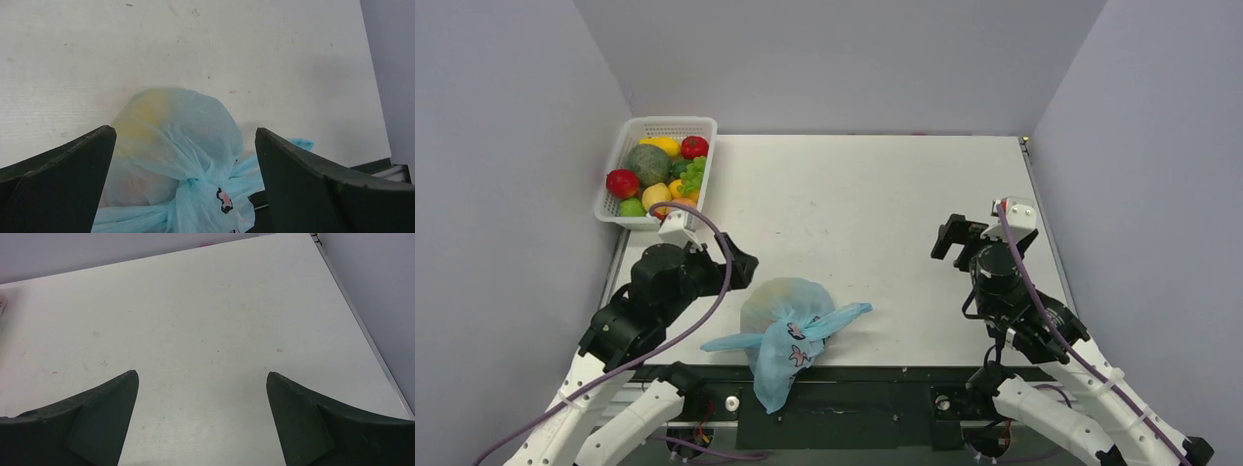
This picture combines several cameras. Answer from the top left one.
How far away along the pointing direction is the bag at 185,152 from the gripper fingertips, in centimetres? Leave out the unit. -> 6.0
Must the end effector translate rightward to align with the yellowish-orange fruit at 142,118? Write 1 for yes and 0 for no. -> 0
